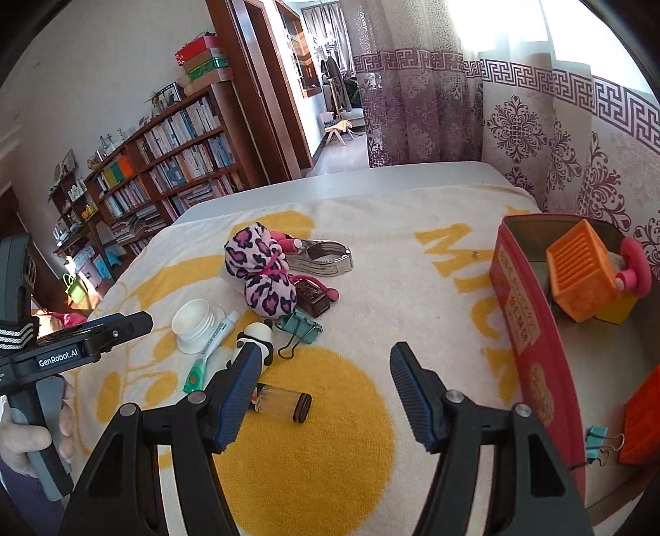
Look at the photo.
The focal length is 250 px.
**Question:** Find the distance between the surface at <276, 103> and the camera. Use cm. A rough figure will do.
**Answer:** Somewhere near 131 cm.

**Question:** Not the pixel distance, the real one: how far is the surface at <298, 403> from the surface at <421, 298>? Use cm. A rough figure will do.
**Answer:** Roughly 13 cm in a straight line.

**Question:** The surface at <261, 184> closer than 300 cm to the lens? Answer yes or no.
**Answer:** Yes

